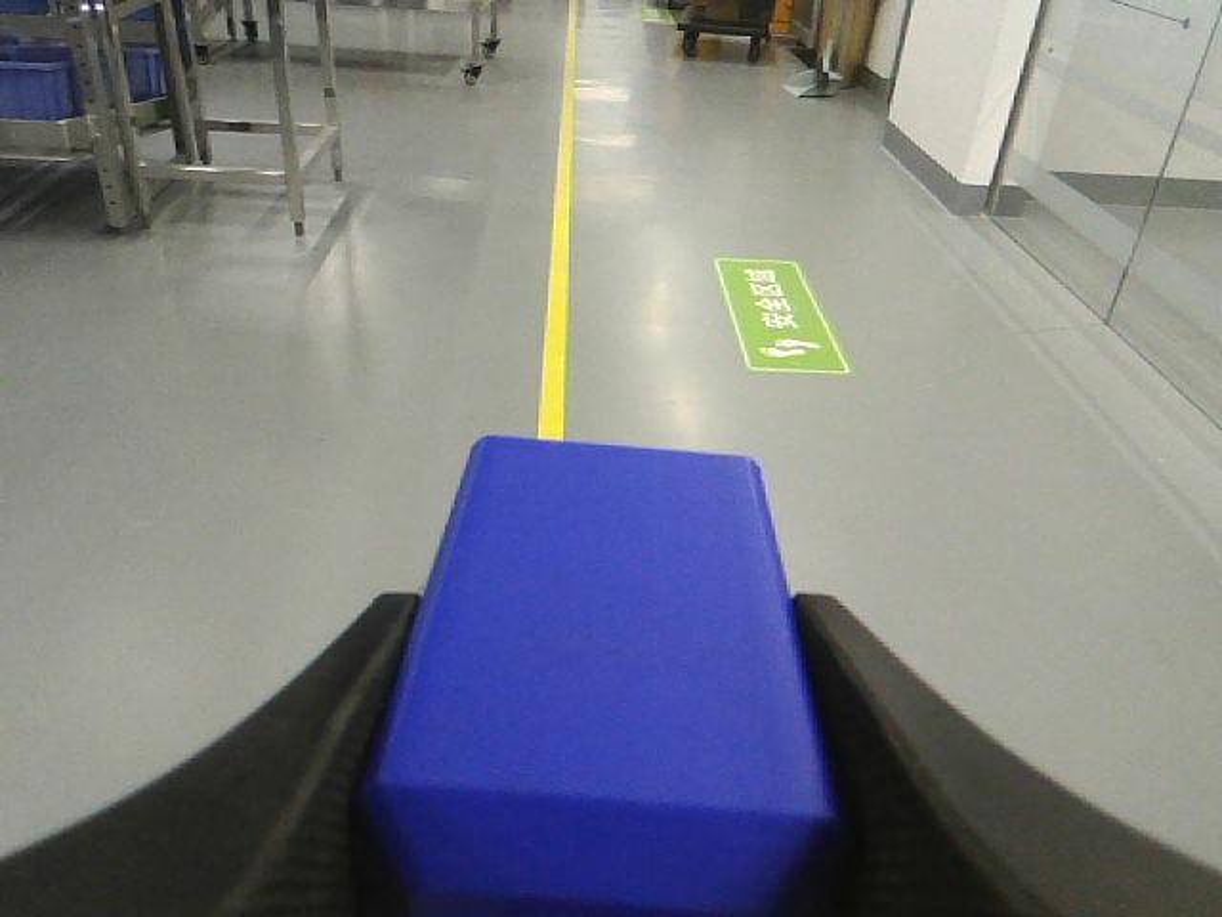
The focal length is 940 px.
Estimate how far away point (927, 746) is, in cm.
8.3
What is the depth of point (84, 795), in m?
1.210
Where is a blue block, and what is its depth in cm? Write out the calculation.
Pixel: (600, 746)
Edge pixels: (401, 677), (804, 677)
Size in the image = 804 - 401 = 403 px
Physical size: about 4.5 cm
Depth = focal length * physical size / size in the image = 940 * 4.5 / 403 = 10.5 cm
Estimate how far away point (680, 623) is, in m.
0.116
